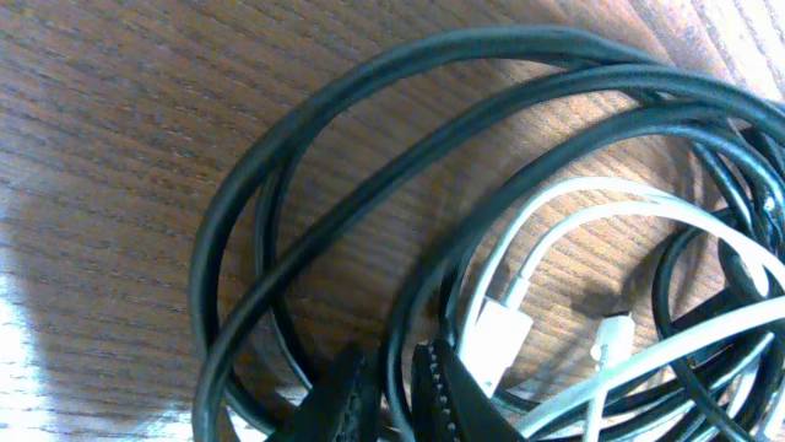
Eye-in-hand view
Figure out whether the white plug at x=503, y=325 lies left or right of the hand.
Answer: right
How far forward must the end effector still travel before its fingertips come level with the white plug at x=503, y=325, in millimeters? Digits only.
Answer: 15
